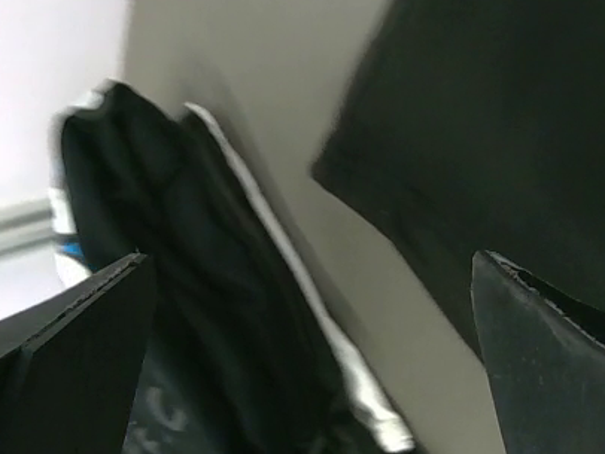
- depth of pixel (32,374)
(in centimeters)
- 8.8 cm.
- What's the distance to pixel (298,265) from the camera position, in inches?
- 10.7 in.
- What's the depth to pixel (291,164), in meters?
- 0.263 m.
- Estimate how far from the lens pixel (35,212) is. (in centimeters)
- 47.3 cm.
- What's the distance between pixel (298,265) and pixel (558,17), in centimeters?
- 16.2 cm.
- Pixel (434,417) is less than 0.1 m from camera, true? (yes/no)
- No.
